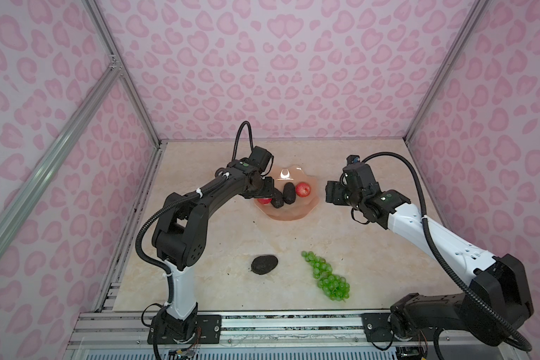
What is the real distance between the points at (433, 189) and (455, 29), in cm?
60.2
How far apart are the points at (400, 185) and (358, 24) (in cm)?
63.0
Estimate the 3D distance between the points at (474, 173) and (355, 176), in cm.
54.1
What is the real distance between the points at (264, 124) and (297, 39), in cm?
39.8
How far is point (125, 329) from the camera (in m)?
0.769
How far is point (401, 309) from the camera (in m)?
0.648
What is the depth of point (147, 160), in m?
1.218
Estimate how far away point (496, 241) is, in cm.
81.6
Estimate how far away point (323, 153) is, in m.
1.186
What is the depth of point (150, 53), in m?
0.953
